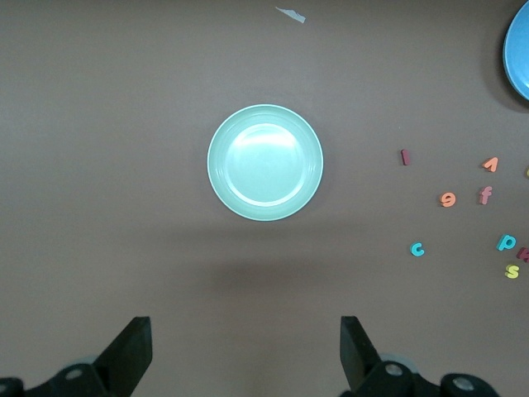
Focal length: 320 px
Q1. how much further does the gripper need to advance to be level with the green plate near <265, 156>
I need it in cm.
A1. 41.0 cm

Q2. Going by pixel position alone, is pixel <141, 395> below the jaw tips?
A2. yes

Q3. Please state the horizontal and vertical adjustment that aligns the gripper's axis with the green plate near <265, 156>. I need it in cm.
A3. 0.7 cm to the right and 10.6 cm up

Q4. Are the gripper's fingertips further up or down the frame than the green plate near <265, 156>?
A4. down

